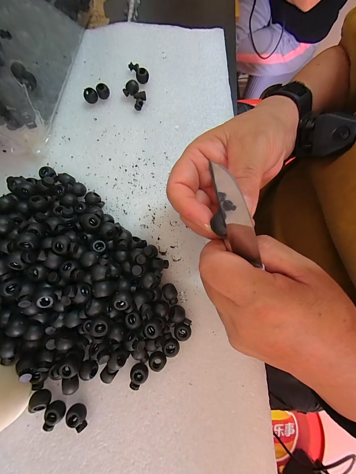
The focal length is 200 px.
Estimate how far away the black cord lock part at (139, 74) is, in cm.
25.2
